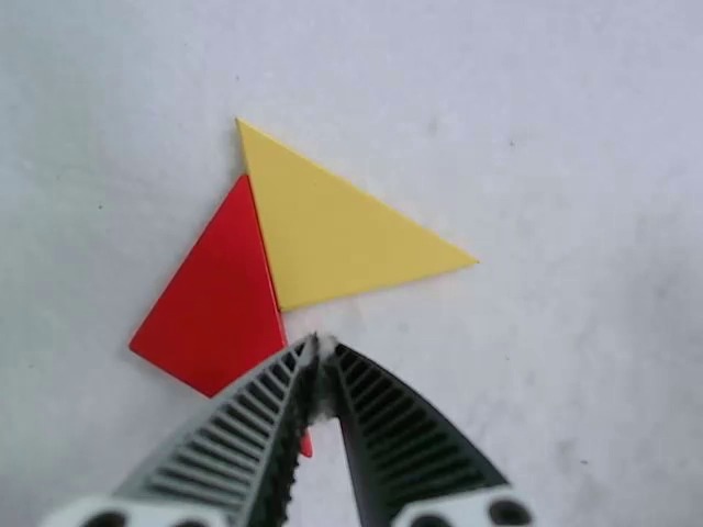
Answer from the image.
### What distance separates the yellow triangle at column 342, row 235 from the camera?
It's roughly 157mm from the lens.

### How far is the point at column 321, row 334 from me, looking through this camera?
The point at column 321, row 334 sits about 158mm away.

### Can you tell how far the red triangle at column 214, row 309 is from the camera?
It's about 159mm away.

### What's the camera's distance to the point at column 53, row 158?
The depth is 165mm.

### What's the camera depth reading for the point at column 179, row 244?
Roughly 161mm.

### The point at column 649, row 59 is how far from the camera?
Maybe 163mm.

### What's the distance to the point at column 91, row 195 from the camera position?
163mm or so.

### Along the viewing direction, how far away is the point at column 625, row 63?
163mm or so.

